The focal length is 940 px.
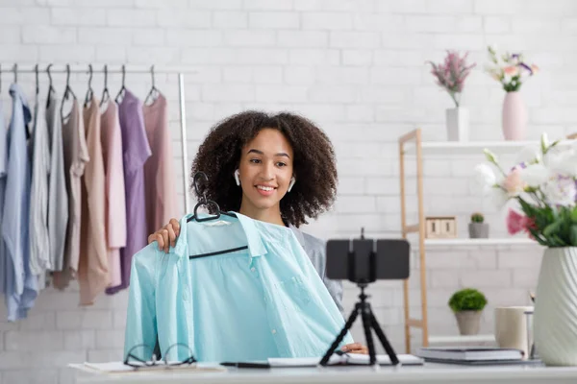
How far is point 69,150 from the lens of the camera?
421 cm

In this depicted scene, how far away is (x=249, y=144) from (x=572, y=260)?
137 centimetres

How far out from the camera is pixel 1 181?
4.10 m

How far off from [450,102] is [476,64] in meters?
0.23

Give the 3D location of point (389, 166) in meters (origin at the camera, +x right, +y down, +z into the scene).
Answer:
(0.52, -0.13, 4.77)

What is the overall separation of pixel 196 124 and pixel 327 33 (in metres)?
0.82

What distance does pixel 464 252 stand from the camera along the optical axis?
4816 mm

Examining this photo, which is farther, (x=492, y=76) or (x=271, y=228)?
(x=492, y=76)

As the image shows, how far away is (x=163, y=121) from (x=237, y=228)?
1.80m

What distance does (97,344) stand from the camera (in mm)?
4496

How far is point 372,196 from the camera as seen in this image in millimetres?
4750

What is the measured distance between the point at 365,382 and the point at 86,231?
9.22 ft

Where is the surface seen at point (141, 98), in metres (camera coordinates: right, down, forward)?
(-0.72, -0.46, 4.62)

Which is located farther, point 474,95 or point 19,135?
point 474,95

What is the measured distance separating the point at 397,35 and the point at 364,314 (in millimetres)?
3278

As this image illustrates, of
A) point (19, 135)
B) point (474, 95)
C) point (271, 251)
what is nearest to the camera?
point (271, 251)

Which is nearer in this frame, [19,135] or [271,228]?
[271,228]

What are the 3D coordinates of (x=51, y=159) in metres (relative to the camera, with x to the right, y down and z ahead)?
(-1.04, -0.14, 4.12)

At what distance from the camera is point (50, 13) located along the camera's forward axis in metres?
4.59

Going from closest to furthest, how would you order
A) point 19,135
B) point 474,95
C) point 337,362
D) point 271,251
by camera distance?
point 337,362 < point 271,251 < point 19,135 < point 474,95

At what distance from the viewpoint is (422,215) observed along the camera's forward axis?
4344 mm

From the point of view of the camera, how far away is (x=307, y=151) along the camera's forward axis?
3068 millimetres

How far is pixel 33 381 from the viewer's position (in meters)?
4.45
